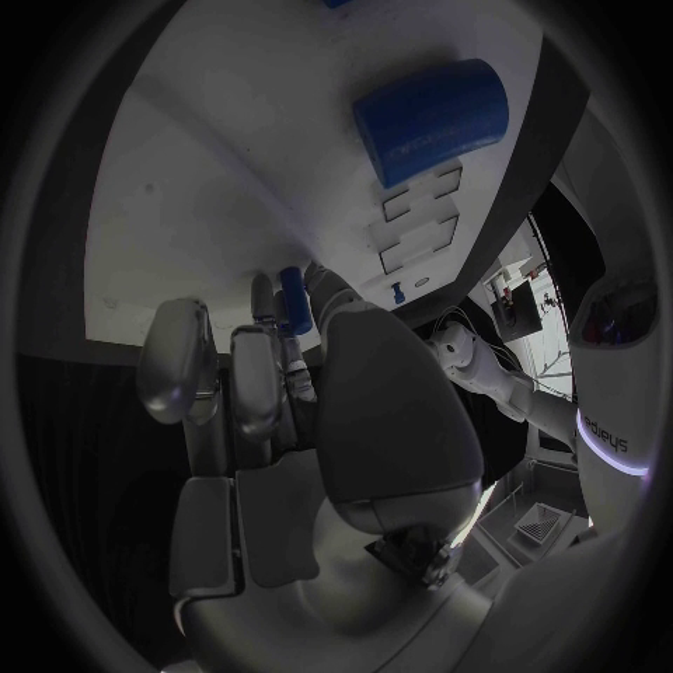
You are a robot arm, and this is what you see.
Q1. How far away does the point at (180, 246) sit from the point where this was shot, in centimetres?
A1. Depth: 7.3 cm.

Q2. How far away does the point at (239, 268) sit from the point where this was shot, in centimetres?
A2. Depth: 10.8 cm.

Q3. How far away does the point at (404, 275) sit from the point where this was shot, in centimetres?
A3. Depth: 21.4 cm.

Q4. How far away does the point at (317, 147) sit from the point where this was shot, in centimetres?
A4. Depth: 7.3 cm.

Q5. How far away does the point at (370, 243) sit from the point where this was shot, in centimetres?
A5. Depth: 15.4 cm.

